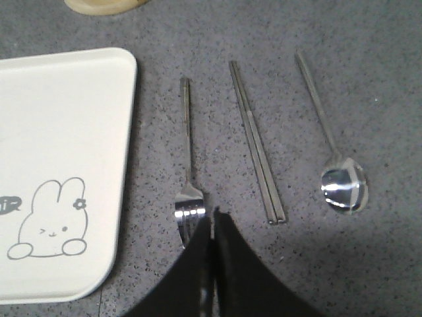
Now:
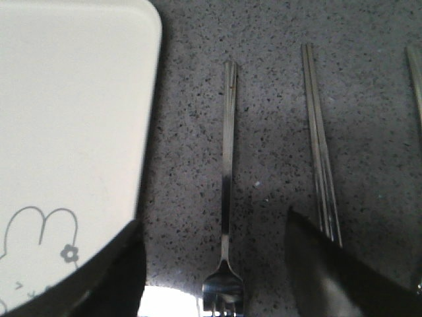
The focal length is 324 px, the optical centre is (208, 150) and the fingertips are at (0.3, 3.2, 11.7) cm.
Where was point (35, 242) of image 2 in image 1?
[54, 201]
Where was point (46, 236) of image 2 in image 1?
[62, 196]
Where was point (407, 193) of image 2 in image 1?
[308, 131]
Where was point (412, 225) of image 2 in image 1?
[315, 148]
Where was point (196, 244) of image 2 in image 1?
[170, 184]
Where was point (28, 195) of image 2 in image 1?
[48, 174]
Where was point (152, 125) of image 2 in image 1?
[134, 120]
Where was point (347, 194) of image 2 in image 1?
[269, 138]
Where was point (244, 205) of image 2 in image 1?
[201, 156]
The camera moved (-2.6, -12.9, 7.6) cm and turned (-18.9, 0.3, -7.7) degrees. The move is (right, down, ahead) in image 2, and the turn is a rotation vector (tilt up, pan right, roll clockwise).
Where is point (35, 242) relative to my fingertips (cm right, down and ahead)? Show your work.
Same point in image 1: (54, 201)
Lens distortion: small
With the camera's turn undone = (54, 201) rotated by (18.9, -0.3, 7.7) degrees = (52, 72)
Shift in y = 72 - 242 = -170 px
Pixels from centre = 72 - 150 = -78 px
Depth = (focal length · move down - pixels from centre · move ahead) / shift = (324 · (-12.9) - (-78) · 7.6) / (-170) = (-4179.6 - (-592.8)) / (-170) = -3586.8 / (-170) = 21.1 cm
Right of the camera = (x - centre x) · depth / focal length = (35 - 208) · 21.1 / 324 = -11.3 cm
Down from the camera = (y - centre y) · depth / focal length = (242 - 150) · 21.1 / 324 = 6.0 cm
Offset = (right, down, depth) - fingertips = (-11.3, 6.0, 21.1) - (0.3, 3.2, 11.7) = (-11.6, 2.8, 9.4) cm
Is that point where the fingertips would close? no
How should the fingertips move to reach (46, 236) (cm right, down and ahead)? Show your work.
Same point in image 1: (62, 196)
Lens distortion: small
With the camera's turn undone = (62, 196) rotated by (18.9, -0.3, 7.7) degrees = (60, 68)
Shift in y = 68 - 236 = -168 px
Pixels from centre = 68 - 150 = -82 px
Depth = (focal length · move down - pixels from centre · move ahead) / shift = (324 · (-12.9) - (-82) · 7.6) / (-168) = (-4179.6 - (-623.2)) / (-168) = -3556.4 / (-168) = 21.2 cm
Right of the camera ≈ -10.5 cm
Down from the camera ≈ 5.5 cm
Offset = (right, down, depth) - fingertips = (-10.5, 5.5, 21.2) - (0.3, 3.2, 11.7) = (-10.8, 2.3, 9.5) cm
Is that point where the fingertips would close? no
